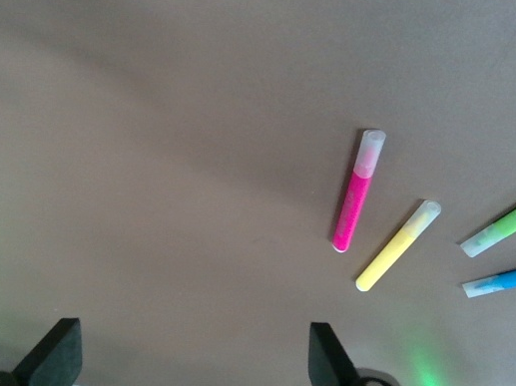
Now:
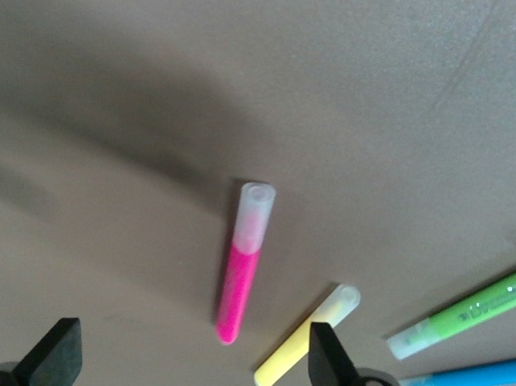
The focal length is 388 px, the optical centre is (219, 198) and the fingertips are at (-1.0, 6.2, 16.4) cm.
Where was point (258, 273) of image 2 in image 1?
[367, 194]
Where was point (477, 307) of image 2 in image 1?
out of view
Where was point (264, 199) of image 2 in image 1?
[378, 140]
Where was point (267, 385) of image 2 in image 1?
[367, 288]
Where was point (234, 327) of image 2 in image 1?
[348, 237]
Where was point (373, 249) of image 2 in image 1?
[451, 171]
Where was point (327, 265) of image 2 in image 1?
[417, 185]
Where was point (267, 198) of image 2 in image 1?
[380, 139]
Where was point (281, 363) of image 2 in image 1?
[378, 268]
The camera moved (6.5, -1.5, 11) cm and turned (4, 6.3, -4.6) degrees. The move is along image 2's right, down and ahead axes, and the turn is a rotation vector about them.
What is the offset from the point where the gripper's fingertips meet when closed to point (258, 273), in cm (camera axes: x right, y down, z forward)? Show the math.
Match in image 1: (367, 194)
Lens distortion: small
With the camera's turn undone = (367, 194) rotated by (-4, -6.3, 4.6) degrees = (319, 231)
Shift in x = 319 - 258 = 61 px
Pixels from centre = 319 - 219 = 100 px
Depth = (focal length * move right - pixels from centre * move ahead) / shift = (388 * 6.5 - 100 * 11) / 61 = (2522 - 1100) / 61 = 1422 / 61 = 23.3 cm
Right of the camera = (x - centre x) * depth / focal length = (258 - 219) * 23.3 / 388 = 2.3 cm
Down from the camera = (y - centre y) * depth / focal length = (273 - 198) * 23.3 / 388 = 4.5 cm
Offset = (right, down, depth) - fingertips = (2.3, 4.5, 23.3) - (-1.0, 6.2, 16.4) = (3.3, -1.7, 6.9) cm
Between the fingers? no
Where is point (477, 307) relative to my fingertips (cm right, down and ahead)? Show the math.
Match in image 1: out of view, so can't triangulate
Estimated depth ~ 23.4 cm
Right of the camera ~ 15.8 cm
Down from the camera ~ 6.7 cm
Offset = (right, down, depth) - fingertips = (15.8, 6.7, 23.4) - (-1.0, 6.2, 16.4) = (16.8, 0.5, 7.0) cm
Between the fingers? no
